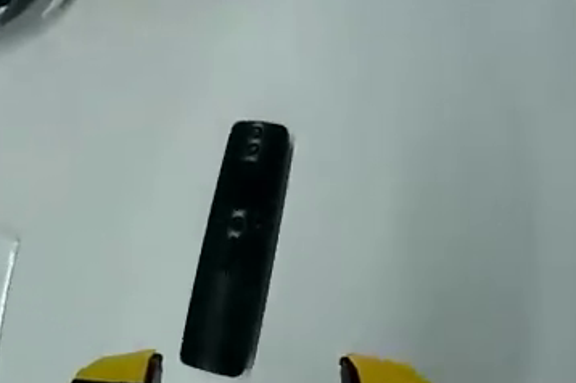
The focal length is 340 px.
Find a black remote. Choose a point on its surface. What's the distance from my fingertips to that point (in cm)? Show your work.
Where the fingertips would meet: pixel (248, 317), depth: about 12.4 cm
Black remote: pixel (235, 259), depth: about 18.7 cm
Forward = object depth - fingertip depth = 18.7 - 12.4 = 6.3 cm
Right of the fingertips: about -0.8 cm
Down from the fingertips: about -0.9 cm
Distance = sqrt(forward^2 + right^2 + down^2) = sqrt(6.3^2 + (-0.8)^2 + (-0.9)^2) = 6.4 cm
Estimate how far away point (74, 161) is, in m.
0.236
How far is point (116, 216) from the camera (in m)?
0.214
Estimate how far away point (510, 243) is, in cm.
17.1
